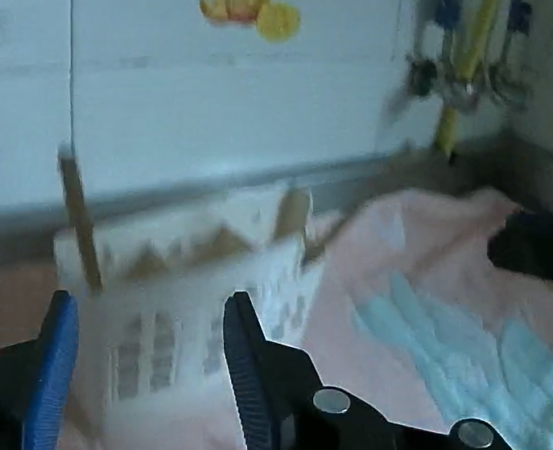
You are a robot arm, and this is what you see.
distance the point at (16, 382) and the point at (22, 179)
Answer in m.
Answer:
0.299
Could you check which is nearer to the camera, the point at (156, 130) or the point at (233, 167)?
Answer:
point at (156, 130)
Check whether the distance from the camera to the point at (16, 382) is below 0.03 meters.
Answer:
no
distance from camera to the point at (22, 179), in m?
Answer:
0.334
